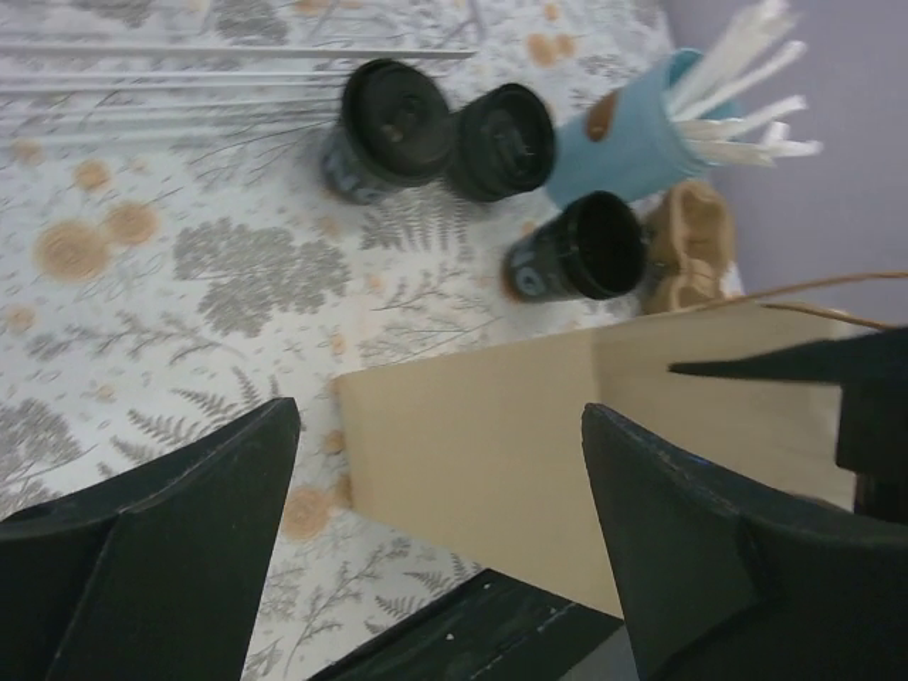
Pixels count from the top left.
- If this photo were mirrored left-to-right, would the black cup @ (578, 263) then appear to the right of the ringed black lid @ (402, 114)?
- No.
- Dragging a cursor across the photo from the left edge to the right edge, which would it pass first, the black cup or the ringed black lid?
- The ringed black lid.
- Reading the photo as a north-up map, which of the black cup or the ringed black lid would you reach first when walking in from its southern edge?
- The black cup.
